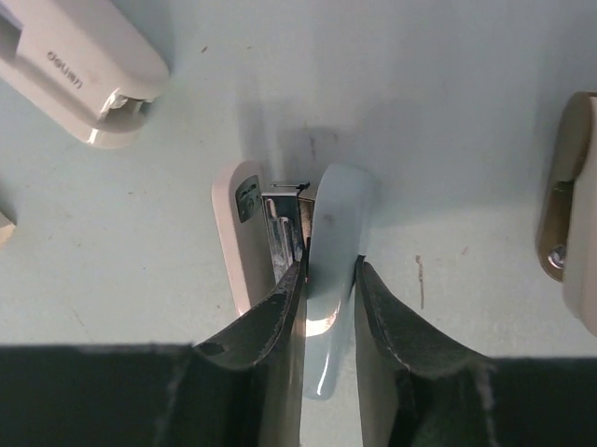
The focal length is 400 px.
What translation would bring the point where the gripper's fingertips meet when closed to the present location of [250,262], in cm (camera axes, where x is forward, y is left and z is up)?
(0.5, 3.0, 0.2)

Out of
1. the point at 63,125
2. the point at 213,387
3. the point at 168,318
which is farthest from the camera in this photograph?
the point at 168,318

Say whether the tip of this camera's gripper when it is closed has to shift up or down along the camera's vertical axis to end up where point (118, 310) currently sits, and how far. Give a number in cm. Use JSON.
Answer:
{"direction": "down", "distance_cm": 3.2}

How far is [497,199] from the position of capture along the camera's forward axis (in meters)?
0.14

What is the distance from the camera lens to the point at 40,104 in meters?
0.15

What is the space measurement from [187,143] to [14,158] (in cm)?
10.2

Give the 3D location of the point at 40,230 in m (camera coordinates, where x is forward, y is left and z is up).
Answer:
(0.229, 0.138, -0.004)

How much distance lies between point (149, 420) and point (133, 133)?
152 millimetres

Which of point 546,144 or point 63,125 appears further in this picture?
point 63,125

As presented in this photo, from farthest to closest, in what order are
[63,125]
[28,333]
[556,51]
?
1. [28,333]
2. [63,125]
3. [556,51]

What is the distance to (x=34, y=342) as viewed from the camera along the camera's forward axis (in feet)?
0.92

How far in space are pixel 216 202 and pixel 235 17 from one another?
66 millimetres

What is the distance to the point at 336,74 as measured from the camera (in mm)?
140

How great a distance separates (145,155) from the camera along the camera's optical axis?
18.3 centimetres

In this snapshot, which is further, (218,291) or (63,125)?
(218,291)

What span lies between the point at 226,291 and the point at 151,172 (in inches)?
2.57

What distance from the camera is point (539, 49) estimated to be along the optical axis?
115mm

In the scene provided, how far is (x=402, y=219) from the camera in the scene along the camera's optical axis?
6.04 inches

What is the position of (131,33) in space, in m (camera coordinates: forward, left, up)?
(0.148, 0.059, 0.068)

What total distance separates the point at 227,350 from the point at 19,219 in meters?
0.21

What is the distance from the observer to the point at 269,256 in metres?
0.16

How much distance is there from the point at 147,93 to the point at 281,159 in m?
0.05

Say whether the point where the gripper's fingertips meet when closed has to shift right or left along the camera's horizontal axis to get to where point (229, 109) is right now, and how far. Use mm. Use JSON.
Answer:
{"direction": "left", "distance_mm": 39}

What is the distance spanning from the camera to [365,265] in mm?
133

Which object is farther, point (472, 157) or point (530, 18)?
point (472, 157)

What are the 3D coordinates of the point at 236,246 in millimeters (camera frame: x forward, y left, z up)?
(148, 22, -8)

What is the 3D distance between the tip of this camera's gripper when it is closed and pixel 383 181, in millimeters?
39
